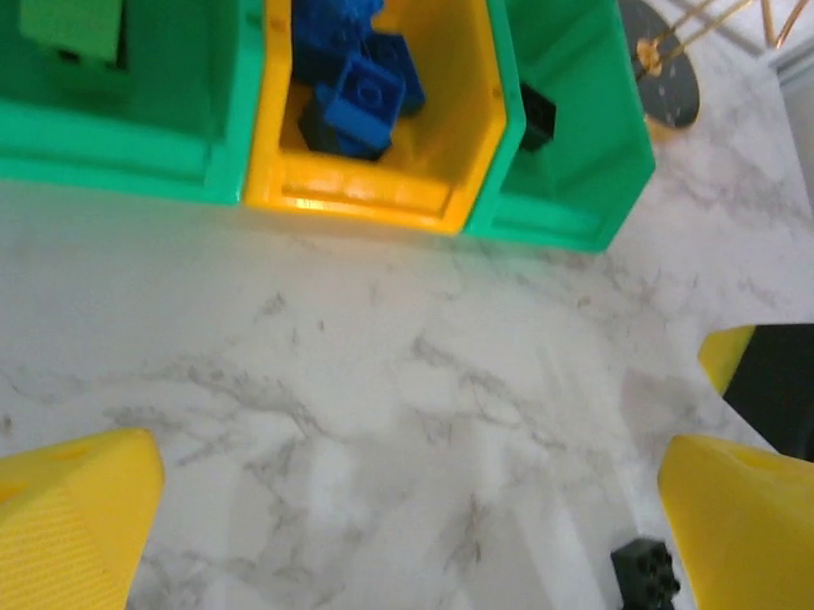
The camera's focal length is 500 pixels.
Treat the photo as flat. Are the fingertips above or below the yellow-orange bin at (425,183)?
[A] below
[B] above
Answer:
A
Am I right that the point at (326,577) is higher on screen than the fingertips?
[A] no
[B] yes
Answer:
A
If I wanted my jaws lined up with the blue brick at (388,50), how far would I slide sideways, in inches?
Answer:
Left 0.6in
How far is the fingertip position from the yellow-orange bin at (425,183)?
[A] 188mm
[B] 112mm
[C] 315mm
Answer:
A
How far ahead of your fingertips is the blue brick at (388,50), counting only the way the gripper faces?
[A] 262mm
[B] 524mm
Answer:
A
